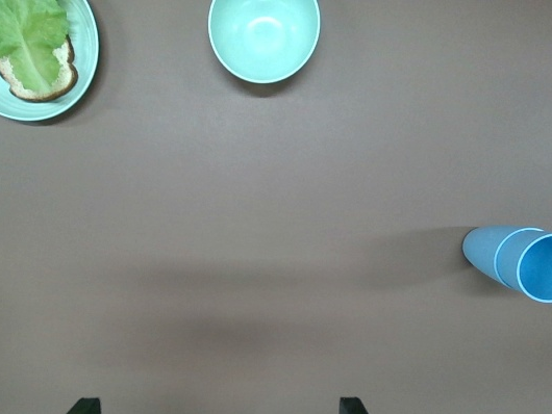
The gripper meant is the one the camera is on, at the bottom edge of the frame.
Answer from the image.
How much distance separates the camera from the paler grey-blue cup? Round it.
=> 0.46 m
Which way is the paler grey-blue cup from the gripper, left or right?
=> Right
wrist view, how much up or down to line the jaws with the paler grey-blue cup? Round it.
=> 0.03 m up
